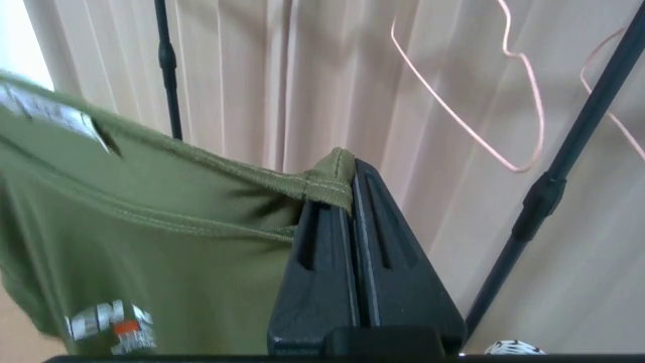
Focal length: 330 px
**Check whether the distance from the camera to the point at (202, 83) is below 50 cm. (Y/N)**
N

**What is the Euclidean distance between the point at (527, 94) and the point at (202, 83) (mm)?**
My estimate is 765 mm.

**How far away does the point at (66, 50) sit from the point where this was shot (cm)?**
It's 107.3 cm away.

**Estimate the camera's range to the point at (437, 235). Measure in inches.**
I'd say 31.9 in.

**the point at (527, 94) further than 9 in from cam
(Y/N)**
Y

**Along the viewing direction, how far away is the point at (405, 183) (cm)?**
Estimated at 78.0 cm.

